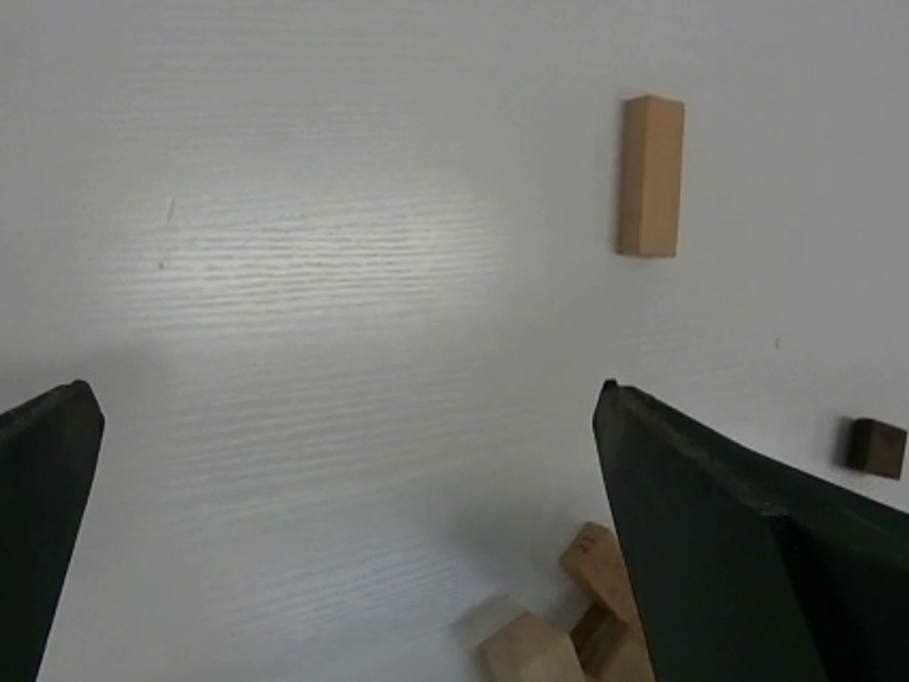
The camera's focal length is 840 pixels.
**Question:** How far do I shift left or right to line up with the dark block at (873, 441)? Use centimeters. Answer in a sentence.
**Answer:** The left-right offset of the dark block at (873, 441) with respect to the end effector is 28.3cm to the right.

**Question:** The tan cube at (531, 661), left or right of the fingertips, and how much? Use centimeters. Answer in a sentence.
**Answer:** The arm's lateral step to align the jaws with the tan cube at (531, 661) is 6.9cm to the right.

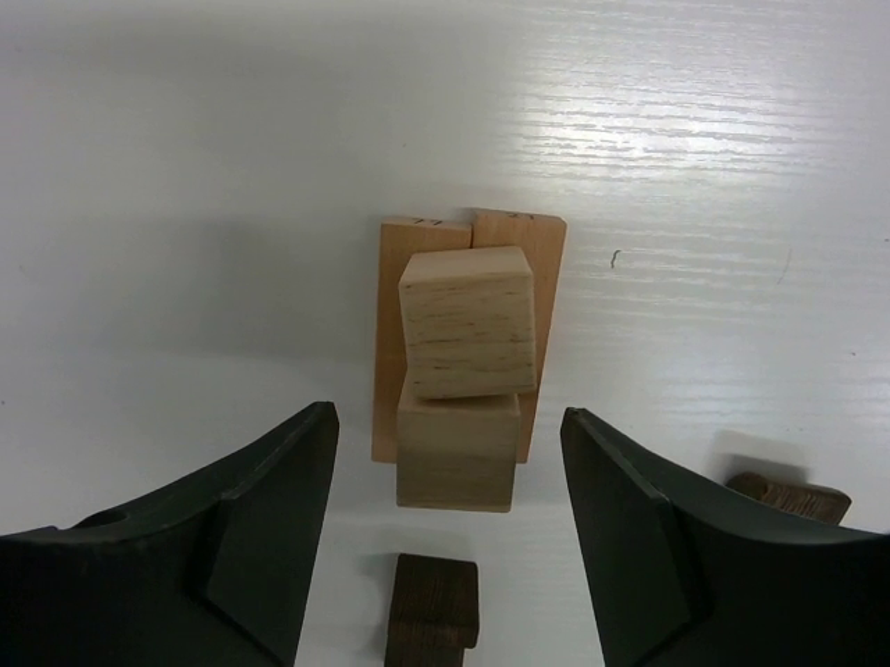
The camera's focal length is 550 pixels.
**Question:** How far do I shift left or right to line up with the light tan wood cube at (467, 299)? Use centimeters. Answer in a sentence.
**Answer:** The left-right offset of the light tan wood cube at (467, 299) with respect to the end effector is 0.6cm to the right.

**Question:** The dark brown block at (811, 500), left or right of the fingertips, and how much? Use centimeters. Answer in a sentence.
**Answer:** The arm's lateral step to align the jaws with the dark brown block at (811, 500) is 11.4cm to the right.

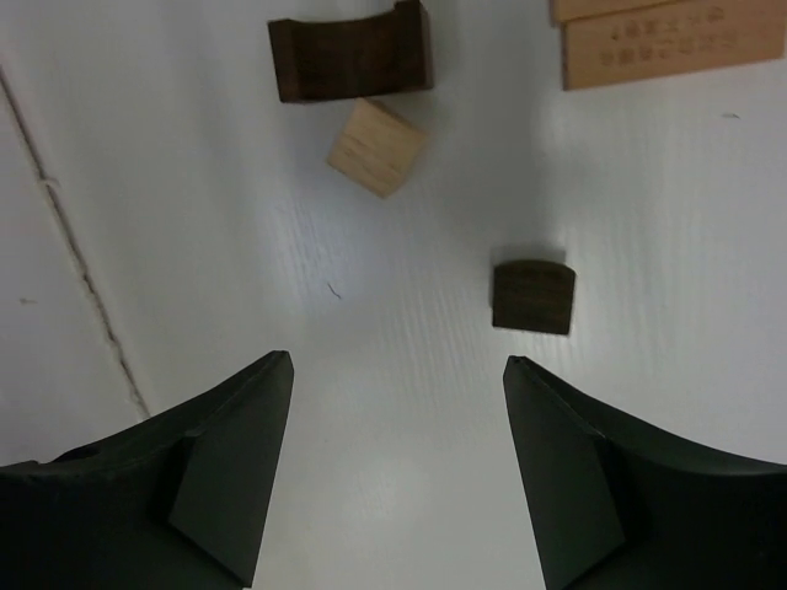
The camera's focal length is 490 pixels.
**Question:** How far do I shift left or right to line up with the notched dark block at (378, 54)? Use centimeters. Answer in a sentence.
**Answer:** The left-right offset of the notched dark block at (378, 54) with respect to the end effector is 0.6cm to the left.

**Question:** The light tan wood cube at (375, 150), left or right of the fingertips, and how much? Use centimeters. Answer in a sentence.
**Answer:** The arm's lateral step to align the jaws with the light tan wood cube at (375, 150) is 0.7cm to the left.

